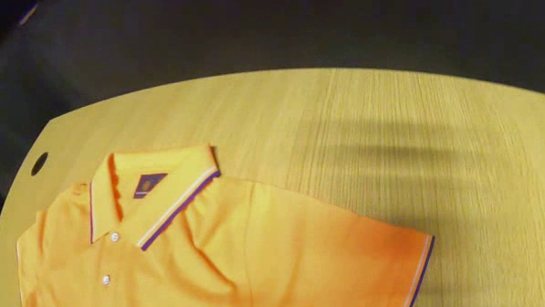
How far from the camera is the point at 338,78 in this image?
1.103 ft

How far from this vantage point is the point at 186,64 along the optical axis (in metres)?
0.410

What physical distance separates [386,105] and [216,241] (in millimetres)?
216

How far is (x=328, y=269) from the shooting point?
184 mm

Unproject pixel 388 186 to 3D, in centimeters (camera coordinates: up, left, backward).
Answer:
(-2.8, -8.8, -21.0)

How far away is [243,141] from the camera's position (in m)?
0.291

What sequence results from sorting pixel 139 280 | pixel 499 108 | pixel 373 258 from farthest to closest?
pixel 499 108
pixel 139 280
pixel 373 258

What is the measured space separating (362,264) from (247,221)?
0.095 meters

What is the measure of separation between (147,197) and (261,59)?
236 millimetres

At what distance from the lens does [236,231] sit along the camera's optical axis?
0.219 meters

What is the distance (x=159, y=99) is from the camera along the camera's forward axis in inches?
15.99

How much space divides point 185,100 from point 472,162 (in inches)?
13.59

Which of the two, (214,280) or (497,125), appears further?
(497,125)

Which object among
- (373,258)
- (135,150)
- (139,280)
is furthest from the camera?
(135,150)

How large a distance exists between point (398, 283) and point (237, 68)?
0.360 metres

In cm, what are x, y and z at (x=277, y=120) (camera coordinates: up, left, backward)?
(3.8, -0.4, -30.0)

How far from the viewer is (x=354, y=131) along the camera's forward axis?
0.863ft

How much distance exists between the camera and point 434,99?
0.911 feet

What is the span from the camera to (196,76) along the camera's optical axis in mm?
427

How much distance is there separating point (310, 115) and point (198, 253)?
17.8 centimetres

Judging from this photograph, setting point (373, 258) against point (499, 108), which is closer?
point (373, 258)

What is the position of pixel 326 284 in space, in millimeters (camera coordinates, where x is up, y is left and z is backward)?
(-99, -33, -177)

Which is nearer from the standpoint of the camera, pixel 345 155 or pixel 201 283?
pixel 201 283
